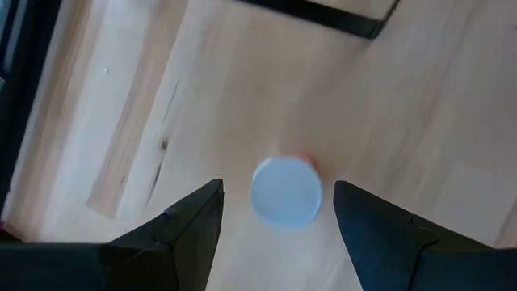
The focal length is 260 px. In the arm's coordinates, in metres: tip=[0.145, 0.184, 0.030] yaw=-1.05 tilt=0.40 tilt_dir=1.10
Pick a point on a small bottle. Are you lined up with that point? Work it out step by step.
Small bottle: at (284, 191)
Spot straight below the gripper: (284, 193)
Error right in the image: about 0.002 m
Error up in the image: about 0.003 m
Image right, in the arm's axes = (cos(yaw), sin(yaw)) = (cos(-1.05), sin(-1.05)) = (0.498, -0.867)
Image up, in the arm's axes = (-sin(yaw), cos(yaw)) = (0.867, 0.498)
Move = error right * image right + error up * image up = 0.002 * (0.498, -0.867) + 0.003 * (0.867, 0.498) = (0.004, 0.000) m
Target = tip + move = (0.145, 0.184) + (0.004, 0.000) = (0.149, 0.184) m
Length of the move = sqrt(0.004^2 + 0.000^2) = 0.004 m
Lined up (within 0.02 m)? 0.004 < 0.02, so yes
